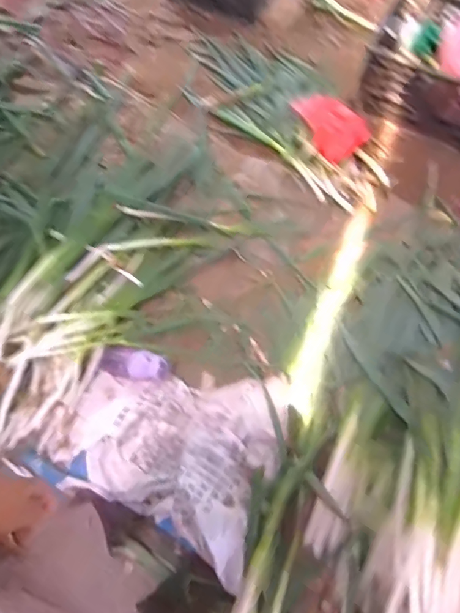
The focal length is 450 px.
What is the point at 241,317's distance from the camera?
1.383m

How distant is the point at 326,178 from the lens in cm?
157.0

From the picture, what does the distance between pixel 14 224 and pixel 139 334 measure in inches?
21.29

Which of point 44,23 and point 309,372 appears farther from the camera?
point 44,23

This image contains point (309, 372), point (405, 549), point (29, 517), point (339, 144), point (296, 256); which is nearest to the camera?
point (29, 517)

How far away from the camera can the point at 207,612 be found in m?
1.077

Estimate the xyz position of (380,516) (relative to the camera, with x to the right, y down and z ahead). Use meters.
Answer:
(0.356, 0.496, 1.057)

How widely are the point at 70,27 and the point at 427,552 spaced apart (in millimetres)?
2288

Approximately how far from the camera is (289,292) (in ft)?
4.579

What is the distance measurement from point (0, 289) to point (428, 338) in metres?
1.184

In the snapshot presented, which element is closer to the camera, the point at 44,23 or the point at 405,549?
the point at 405,549

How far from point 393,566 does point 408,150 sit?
1.325m

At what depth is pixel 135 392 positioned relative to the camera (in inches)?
49.51

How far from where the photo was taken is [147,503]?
1.133 m

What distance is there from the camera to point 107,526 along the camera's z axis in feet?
3.916

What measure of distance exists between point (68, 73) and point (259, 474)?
1.609 m

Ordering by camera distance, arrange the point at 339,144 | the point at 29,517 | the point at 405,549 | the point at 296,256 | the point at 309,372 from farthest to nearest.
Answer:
the point at 339,144 > the point at 296,256 > the point at 309,372 > the point at 405,549 > the point at 29,517

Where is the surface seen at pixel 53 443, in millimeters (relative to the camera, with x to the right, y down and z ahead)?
(-473, 368, 1200)

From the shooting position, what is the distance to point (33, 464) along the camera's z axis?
45.82 inches

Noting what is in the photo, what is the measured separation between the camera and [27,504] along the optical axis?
526 mm

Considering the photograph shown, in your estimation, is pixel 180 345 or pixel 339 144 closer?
pixel 180 345

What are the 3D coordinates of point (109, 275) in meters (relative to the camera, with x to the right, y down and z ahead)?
(-0.362, -0.093, 1.349)

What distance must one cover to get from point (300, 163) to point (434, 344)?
0.818 meters
